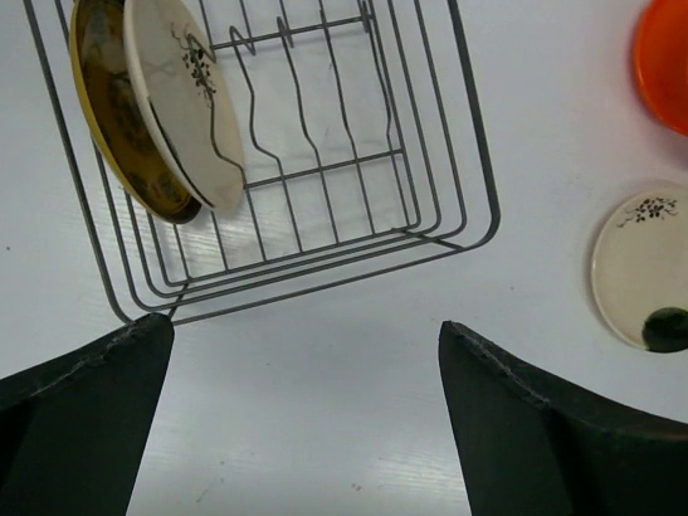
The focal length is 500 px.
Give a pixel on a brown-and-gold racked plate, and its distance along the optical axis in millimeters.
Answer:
[110, 93], 282 millimeters

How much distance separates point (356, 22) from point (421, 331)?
269 millimetres

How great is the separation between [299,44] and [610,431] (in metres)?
0.405

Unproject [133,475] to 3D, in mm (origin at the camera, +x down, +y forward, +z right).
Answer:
(55, 122, -54)

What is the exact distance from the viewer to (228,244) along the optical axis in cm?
40.3

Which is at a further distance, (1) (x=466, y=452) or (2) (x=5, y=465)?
(1) (x=466, y=452)

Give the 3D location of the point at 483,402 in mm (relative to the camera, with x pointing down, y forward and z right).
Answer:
(32, 109, 31)

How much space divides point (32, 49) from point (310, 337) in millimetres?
315

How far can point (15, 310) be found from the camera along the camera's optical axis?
0.373 meters

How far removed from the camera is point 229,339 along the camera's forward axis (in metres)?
0.404

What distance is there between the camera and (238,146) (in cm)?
39.4

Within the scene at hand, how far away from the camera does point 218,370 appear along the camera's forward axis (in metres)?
0.402

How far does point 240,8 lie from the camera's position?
15.84 inches

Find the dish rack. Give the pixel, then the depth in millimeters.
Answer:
(298, 156), 412 millimeters

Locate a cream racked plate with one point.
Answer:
(186, 87)

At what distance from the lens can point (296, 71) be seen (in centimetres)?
41.1

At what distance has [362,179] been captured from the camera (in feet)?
1.387

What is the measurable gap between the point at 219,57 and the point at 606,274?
1.285ft

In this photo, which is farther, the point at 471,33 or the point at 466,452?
the point at 471,33

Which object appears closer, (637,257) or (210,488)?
(210,488)
